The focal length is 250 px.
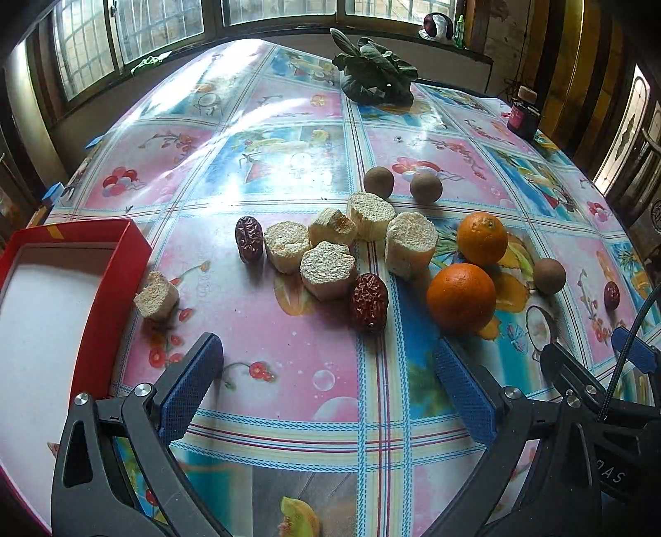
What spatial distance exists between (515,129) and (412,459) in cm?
48.1

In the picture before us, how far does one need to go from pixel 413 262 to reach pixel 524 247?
0.374 feet

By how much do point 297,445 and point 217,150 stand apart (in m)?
0.258

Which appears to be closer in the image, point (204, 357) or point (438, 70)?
point (204, 357)

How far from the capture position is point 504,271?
14.0cm

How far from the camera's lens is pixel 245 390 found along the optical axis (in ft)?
0.332

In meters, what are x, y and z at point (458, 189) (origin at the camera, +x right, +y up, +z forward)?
(0.109, 0.067, 0.184)

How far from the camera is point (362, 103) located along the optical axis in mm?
301

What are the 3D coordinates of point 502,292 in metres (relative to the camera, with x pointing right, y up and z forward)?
(0.109, -0.014, 0.131)

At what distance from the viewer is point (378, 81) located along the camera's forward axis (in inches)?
11.33

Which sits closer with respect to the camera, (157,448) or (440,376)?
(157,448)

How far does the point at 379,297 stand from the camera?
113mm

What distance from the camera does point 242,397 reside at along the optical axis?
9.9 centimetres

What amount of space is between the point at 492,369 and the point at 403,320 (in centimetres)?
5.7

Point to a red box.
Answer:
(108,298)

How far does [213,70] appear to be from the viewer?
0.276 meters

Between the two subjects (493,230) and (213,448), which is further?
(493,230)

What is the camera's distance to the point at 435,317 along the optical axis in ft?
0.358
